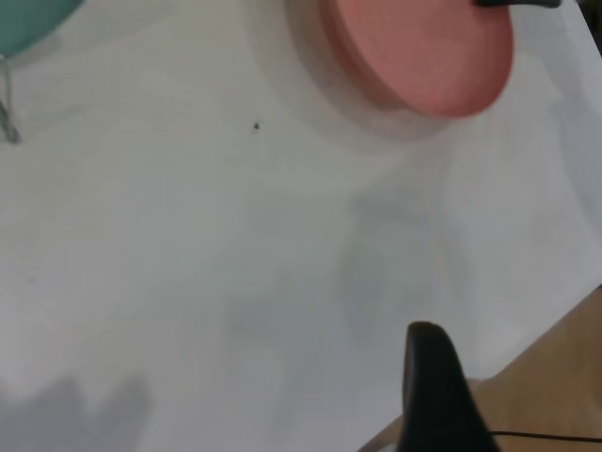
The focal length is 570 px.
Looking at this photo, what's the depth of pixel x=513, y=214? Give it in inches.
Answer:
Close to 15.7 inches.
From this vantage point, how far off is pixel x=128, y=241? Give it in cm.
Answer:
That's 26.3 centimetres.
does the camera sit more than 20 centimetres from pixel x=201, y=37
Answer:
yes
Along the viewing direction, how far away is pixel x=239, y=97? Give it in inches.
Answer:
Its depth is about 11.9 inches.
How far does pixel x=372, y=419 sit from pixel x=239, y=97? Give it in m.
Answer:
Straight line: 0.187 metres.
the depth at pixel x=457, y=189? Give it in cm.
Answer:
37.5 centimetres from the camera.
